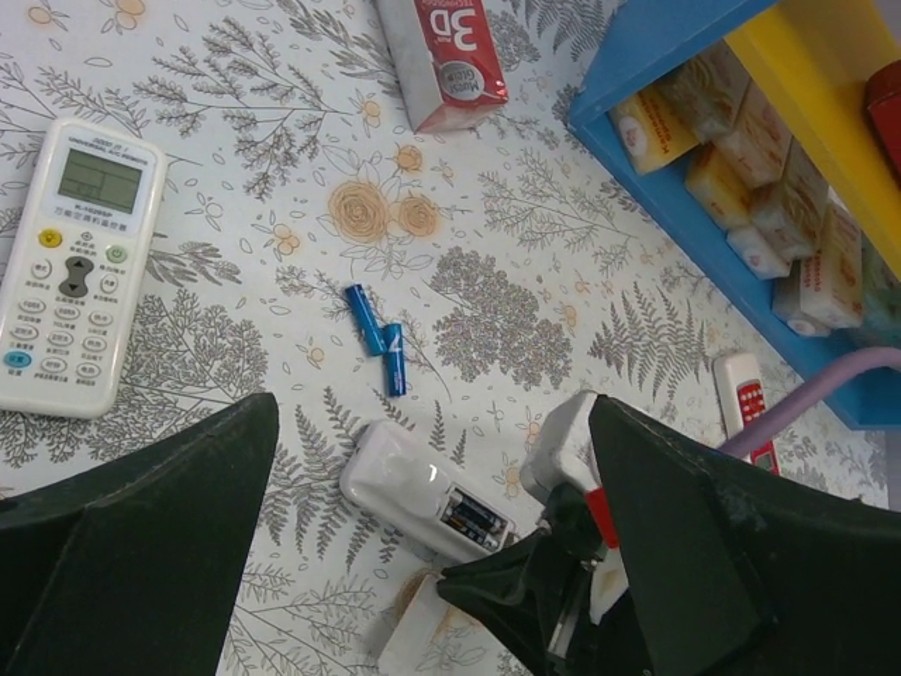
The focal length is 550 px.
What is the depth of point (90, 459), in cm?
24.7
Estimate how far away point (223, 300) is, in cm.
28.7
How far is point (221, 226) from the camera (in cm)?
29.2
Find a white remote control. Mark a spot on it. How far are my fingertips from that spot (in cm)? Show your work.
Where the fingertips would meet: pixel (434, 410), depth ≈ 14.9 cm
White remote control: pixel (86, 228), depth ≈ 24.0 cm
Forward = object depth − fingertip depth = 24.0 − 14.9 = 9.1 cm
Right of the fingertips ≈ -15.4 cm
Down from the fingertips ≈ -6.8 cm
Distance = √(forward² + right² + down²) = √(9.1² + (-15.4)² + (-6.8)²) = 19.1 cm
